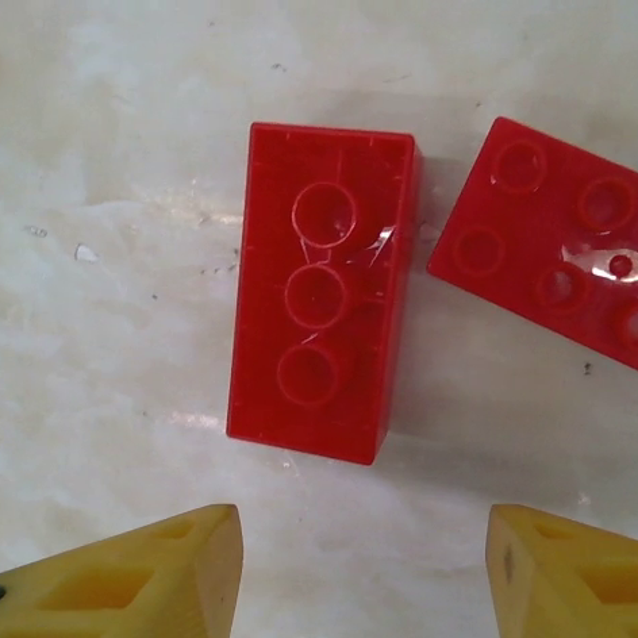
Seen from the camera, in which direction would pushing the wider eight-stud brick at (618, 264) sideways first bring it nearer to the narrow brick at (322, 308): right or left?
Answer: left
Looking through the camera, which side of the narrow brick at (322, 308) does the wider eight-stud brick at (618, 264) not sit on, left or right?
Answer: left
